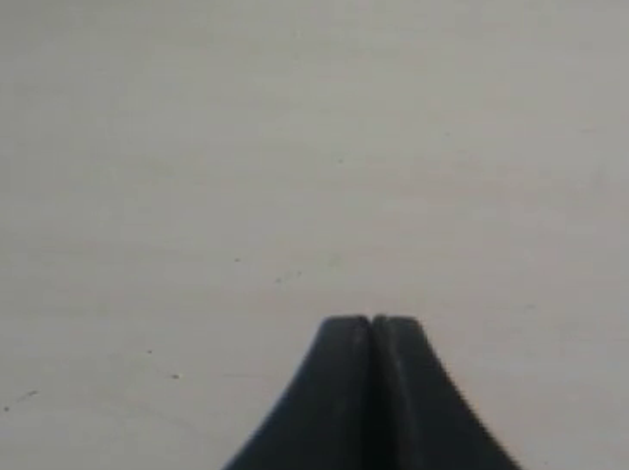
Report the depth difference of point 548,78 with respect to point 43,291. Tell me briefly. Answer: 15.8 cm farther.
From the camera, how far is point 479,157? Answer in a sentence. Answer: It's about 46.3 cm away.
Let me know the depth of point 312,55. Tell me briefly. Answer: 54.2 cm.
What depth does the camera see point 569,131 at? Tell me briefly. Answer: Around 48.6 cm.
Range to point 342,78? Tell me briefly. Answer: Estimated at 52.3 cm.
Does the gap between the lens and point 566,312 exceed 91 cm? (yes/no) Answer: no
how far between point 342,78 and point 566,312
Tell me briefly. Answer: 21.9 cm or so.
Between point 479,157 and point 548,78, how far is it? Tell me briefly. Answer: Somewhere around 10.9 cm.
